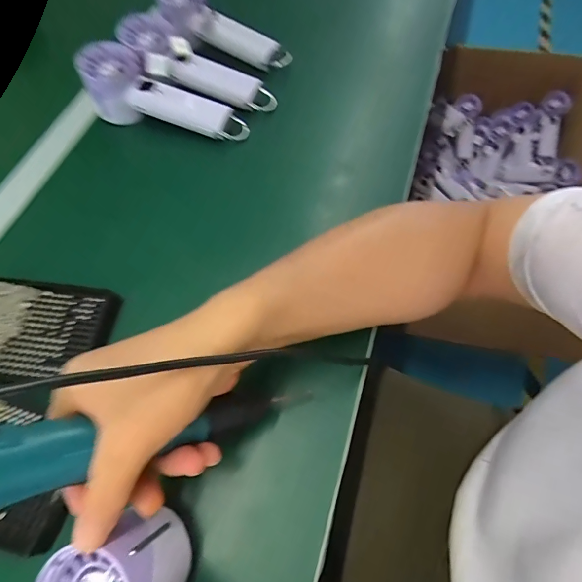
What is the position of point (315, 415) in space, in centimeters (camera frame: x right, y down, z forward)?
(2.1, 10.7, 31.8)

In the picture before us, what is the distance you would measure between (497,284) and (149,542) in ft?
1.017

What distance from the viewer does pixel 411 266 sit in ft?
0.932

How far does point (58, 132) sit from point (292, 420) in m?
0.525

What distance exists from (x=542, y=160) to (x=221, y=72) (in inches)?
41.67

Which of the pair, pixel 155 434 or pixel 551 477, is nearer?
pixel 155 434

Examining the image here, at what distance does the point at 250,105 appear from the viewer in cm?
44.7

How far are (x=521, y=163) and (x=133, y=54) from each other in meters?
1.131

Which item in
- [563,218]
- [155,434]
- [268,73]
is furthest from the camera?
[268,73]

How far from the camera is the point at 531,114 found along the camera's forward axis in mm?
1073

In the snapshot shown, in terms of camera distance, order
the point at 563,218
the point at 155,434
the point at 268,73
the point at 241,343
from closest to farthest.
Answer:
the point at 155,434 < the point at 241,343 < the point at 563,218 < the point at 268,73

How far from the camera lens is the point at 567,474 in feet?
0.858

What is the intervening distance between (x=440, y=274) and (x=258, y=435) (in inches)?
7.79

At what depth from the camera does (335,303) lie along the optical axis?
260mm

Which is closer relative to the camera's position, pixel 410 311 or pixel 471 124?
pixel 410 311

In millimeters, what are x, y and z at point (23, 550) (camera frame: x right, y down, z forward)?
(-176, 171, 243)

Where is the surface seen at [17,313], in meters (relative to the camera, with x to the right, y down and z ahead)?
(-0.243, 0.020, 0.328)

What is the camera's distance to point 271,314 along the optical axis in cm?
22.8

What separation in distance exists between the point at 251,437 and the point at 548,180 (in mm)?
1091

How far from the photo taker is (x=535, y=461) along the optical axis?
285mm

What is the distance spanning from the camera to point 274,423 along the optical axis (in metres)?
0.312

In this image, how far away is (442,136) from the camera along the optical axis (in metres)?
1.070

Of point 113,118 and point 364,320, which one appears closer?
point 364,320
